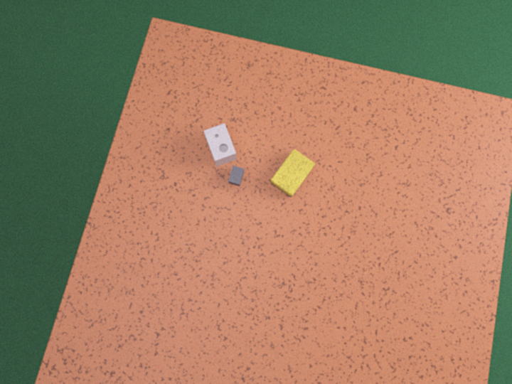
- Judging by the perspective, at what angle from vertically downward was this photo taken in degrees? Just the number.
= 11
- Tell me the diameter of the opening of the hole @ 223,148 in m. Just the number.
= 0.021
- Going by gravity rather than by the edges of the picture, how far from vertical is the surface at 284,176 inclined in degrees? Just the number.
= 90
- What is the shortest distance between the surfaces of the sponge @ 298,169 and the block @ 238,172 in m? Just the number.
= 0.067
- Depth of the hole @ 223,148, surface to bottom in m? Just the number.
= 0.012
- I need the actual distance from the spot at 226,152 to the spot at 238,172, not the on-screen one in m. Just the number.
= 0.056
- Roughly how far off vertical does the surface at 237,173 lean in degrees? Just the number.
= 90
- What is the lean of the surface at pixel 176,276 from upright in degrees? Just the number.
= 90
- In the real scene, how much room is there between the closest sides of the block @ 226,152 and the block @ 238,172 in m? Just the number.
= 0.017
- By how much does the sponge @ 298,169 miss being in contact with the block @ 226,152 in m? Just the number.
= 0.098
